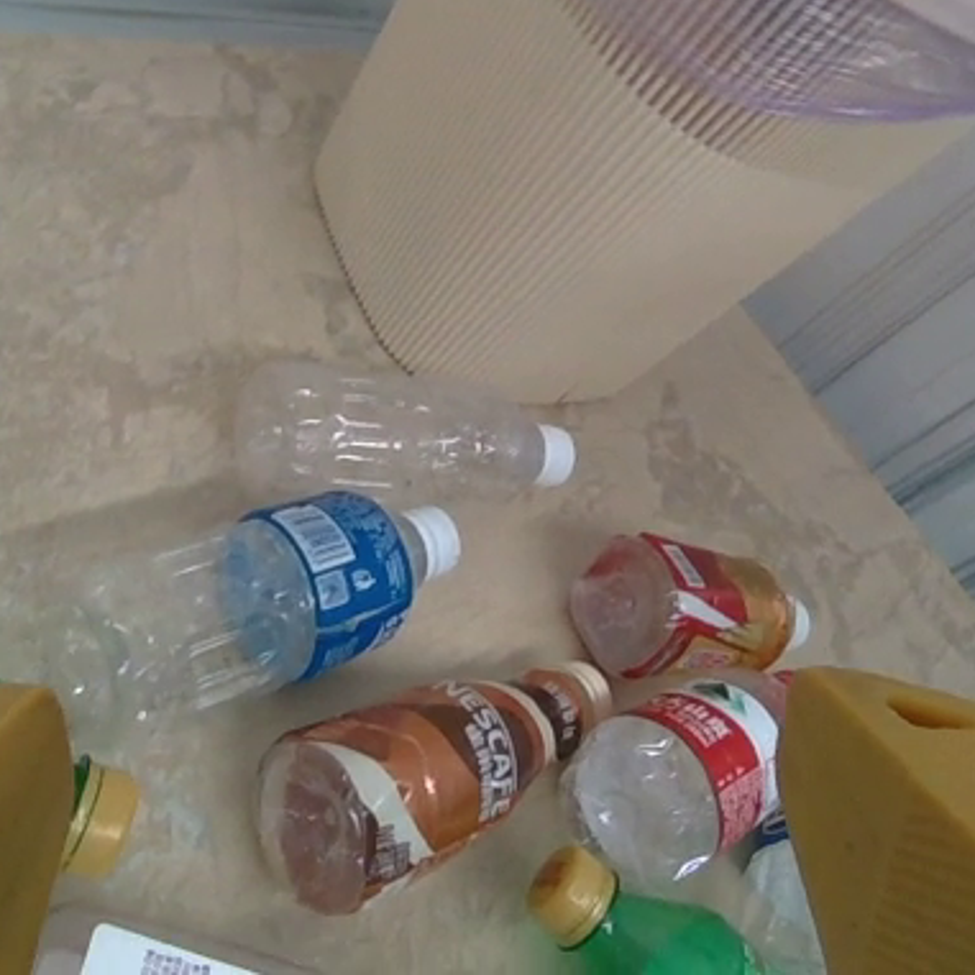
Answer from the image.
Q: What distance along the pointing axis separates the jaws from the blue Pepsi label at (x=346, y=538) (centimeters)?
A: 22.6
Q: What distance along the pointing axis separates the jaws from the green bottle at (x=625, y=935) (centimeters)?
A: 15.5
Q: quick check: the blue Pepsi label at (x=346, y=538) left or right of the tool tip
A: left
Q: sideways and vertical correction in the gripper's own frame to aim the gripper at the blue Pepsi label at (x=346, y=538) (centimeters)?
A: left: 2.4; down: 14.6
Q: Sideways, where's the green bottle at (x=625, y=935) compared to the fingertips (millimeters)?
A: right: 75
